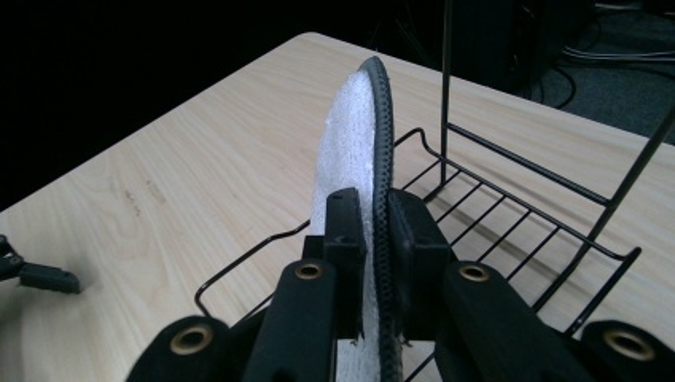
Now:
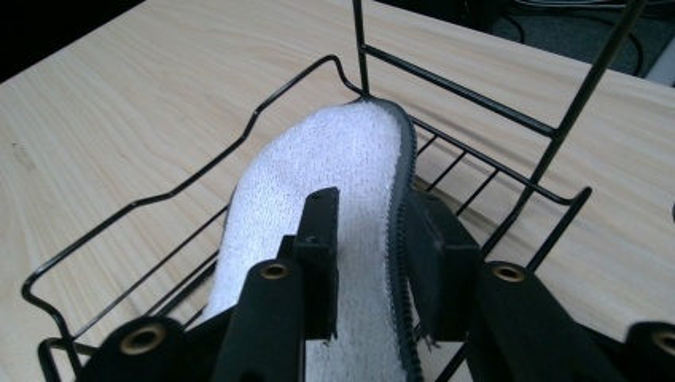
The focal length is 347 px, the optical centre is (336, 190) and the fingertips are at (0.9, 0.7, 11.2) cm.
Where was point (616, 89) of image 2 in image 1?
[669, 161]
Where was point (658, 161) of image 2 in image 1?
out of view
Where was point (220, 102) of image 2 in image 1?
[312, 155]
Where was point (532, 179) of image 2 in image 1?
[589, 236]
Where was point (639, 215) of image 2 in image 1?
out of view
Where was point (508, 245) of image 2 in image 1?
[568, 291]
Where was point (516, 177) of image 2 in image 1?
[575, 234]
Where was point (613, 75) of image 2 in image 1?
[667, 148]
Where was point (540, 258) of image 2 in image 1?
[596, 303]
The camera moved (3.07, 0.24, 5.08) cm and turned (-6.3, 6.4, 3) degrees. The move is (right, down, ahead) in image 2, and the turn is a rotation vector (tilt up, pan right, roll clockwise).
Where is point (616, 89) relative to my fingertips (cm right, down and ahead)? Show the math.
Match in image 1: (669, 161)
Lens distortion: small
With the camera's turn undone = (669, 161) rotated by (6.3, -6.4, -3) degrees = (604, 111)
Parallax in y = 111 − 89 = 22 px
Pixels from centre = 111 − 190 = -79 px
Depth = (focal length × move down − pixels from centre × move ahead) ÷ parallax = (347 × 0.24 − (-79) × 5.08) ÷ 22 = (83.28 − (-401.32)) ÷ 22 = 484.6 ÷ 22 = 22.0 cm
Right of the camera ≈ 17.9 cm
Down from the camera ≈ -6.5 cm
From the fingertips = (right, down, depth) − fingertips = (17.9, -6.5, 22.0) − (0.9, 0.7, 11.2) = (17.0, -7.2, 10.8) cm
Between the fingers? no
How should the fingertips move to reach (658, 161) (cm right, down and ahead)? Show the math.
Match in image 1: out of view, so can't triangulate
Depth ≈ 18.4 cm
Right of the camera = (x − centre x) × depth ÷ focal length = (658 − 336) × 18.4 ÷ 347 = 17.1 cm
Down from the camera = (y − centre y) × depth ÷ focal length = (161 − 190) × 18.4 ÷ 347 = -1.5 cm
From the fingertips = (right, down, depth) − fingertips = (17.1, -1.5, 18.4) − (0.9, 0.7, 11.2) = (16.2, -2.2, 7.2) cm
Between the fingers? no
